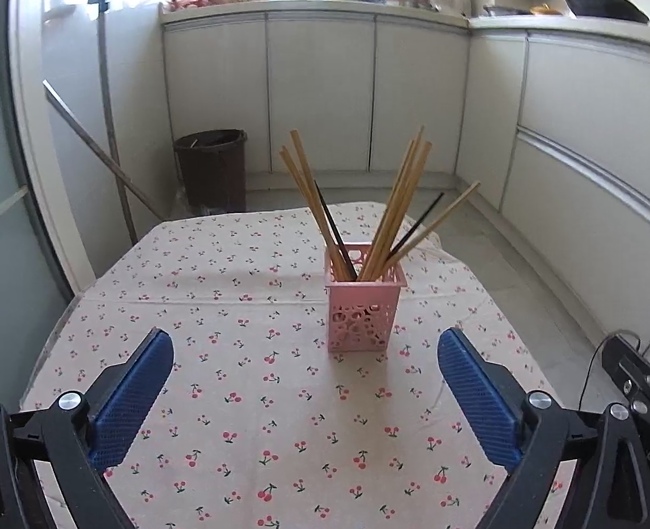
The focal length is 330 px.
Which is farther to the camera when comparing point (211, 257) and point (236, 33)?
point (236, 33)

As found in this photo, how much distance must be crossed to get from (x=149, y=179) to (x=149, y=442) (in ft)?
3.098

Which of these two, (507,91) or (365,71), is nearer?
(507,91)

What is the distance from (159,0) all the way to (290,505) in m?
1.429

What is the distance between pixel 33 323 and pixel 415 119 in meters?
1.364

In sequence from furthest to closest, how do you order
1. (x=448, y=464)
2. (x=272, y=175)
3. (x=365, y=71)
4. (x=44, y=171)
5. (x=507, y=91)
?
(x=272, y=175) > (x=365, y=71) > (x=507, y=91) > (x=44, y=171) > (x=448, y=464)

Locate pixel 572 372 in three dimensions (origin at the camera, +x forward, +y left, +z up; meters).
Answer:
(0.594, -0.600, -0.272)

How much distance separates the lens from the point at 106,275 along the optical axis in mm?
456

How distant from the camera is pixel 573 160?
0.652 metres

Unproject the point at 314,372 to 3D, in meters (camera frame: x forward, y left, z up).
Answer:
(0.340, 0.010, -0.116)

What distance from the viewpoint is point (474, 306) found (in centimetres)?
42.4

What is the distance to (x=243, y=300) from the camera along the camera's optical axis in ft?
1.404

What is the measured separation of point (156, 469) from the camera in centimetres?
22.8

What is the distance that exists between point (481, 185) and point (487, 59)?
1.622ft

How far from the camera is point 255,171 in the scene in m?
1.279

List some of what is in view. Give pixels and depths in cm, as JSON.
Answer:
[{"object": "pink perforated holder", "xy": [363, 311], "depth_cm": 32.6}, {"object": "mop handle", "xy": [108, 118], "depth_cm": 54.4}, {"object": "dark bin", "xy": [213, 168], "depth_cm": 96.8}, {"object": "cherry-print tablecloth", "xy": [254, 405], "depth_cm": 30.1}]

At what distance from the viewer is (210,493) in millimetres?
220

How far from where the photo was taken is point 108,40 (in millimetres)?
573
